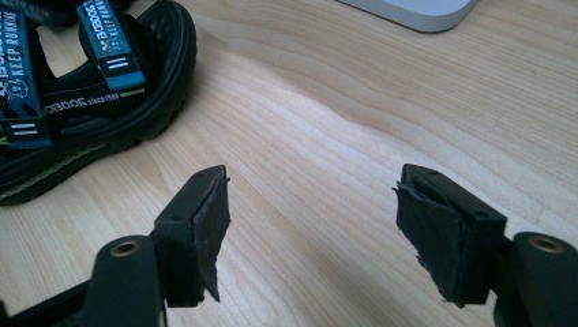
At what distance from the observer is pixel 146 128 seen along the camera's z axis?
0.192 m

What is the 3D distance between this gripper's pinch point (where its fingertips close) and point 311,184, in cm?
5.7

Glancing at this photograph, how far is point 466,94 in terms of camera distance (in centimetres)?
17.4

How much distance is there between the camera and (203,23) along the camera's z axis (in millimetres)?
248

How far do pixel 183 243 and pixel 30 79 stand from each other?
0.491 ft

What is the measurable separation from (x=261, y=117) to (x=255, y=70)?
1.67 inches

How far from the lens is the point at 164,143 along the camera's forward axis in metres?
0.201

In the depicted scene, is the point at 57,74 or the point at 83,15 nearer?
the point at 83,15

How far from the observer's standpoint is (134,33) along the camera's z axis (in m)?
0.189

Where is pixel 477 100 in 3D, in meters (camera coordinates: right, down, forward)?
(0.110, -0.037, 0.172)

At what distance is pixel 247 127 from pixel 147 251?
13.7cm

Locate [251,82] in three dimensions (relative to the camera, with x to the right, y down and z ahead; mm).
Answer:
(-26, -57, 210)

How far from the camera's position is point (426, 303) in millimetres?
134

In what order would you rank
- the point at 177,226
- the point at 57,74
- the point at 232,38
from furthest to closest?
the point at 57,74 > the point at 232,38 > the point at 177,226

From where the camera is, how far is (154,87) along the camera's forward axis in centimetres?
18.4

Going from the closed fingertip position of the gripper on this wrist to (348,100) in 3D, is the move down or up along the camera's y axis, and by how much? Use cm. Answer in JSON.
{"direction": "up", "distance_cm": 4.7}

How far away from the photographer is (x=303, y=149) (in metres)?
0.179

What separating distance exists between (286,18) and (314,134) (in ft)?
0.358

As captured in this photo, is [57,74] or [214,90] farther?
[57,74]

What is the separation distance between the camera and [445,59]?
0.616 ft

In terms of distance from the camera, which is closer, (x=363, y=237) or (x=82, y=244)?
(x=363, y=237)

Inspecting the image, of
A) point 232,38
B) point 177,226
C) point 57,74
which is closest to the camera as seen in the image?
point 177,226

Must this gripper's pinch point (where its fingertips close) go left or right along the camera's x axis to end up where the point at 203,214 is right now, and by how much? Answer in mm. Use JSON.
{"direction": "left", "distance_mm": 30}

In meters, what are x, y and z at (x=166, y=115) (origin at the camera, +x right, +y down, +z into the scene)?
(-0.079, -0.032, 0.193)

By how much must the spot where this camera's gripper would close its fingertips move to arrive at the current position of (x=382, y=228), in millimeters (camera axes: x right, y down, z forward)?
(39, 27, 39)

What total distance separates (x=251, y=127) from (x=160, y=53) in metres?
0.079

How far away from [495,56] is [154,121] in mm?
218
